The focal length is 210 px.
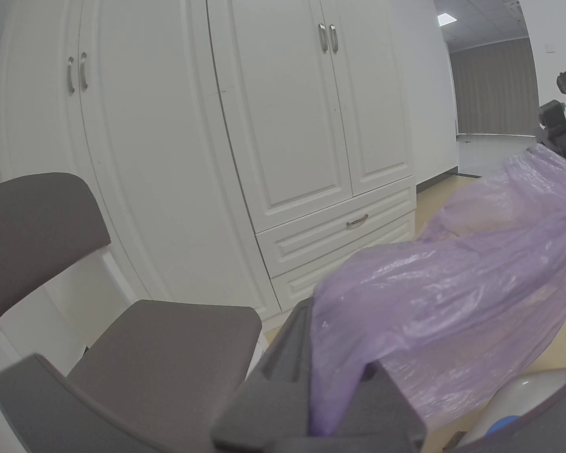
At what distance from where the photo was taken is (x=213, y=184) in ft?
1.917

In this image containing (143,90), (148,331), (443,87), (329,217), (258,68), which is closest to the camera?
(148,331)

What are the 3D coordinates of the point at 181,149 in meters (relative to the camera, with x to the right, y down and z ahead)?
(-0.288, -0.203, 0.523)

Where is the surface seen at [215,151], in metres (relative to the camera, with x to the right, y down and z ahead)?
(-0.197, -0.207, 0.555)

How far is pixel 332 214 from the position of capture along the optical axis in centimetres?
75.1

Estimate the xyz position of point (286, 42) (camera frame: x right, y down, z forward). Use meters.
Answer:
(-0.011, -0.572, 0.495)

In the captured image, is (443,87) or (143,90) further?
(443,87)

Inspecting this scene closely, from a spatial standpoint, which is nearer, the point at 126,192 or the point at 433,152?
the point at 126,192

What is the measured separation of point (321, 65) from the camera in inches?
21.87

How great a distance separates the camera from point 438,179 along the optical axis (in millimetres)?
1797

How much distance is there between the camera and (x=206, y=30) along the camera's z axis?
41.8 centimetres

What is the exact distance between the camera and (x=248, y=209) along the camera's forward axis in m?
0.646

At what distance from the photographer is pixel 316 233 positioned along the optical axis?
29.69 inches

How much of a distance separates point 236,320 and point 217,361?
8.8cm

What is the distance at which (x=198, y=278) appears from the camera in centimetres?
66.1

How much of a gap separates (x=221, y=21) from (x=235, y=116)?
30.0 centimetres

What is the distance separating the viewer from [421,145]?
154.6 centimetres

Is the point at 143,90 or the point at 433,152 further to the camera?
the point at 433,152

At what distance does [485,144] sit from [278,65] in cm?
604.8

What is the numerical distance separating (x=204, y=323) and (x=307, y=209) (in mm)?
482

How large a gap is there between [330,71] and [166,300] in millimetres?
949

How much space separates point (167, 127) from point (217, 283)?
0.499 metres

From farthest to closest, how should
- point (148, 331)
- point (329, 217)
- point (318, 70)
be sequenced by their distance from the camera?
point (329, 217) > point (318, 70) > point (148, 331)
